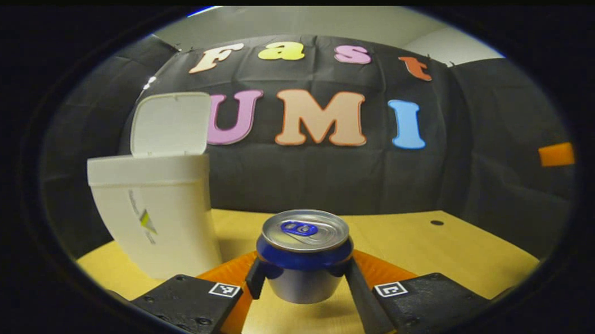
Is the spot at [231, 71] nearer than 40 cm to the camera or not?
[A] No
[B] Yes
A
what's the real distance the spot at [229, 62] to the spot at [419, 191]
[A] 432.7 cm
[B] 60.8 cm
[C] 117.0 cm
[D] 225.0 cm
C
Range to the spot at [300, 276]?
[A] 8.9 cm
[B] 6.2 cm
A
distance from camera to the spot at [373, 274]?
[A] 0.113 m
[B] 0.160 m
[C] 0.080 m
C
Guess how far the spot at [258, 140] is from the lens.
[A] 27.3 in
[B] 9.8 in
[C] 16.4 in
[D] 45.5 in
A
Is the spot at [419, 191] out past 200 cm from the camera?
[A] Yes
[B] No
B
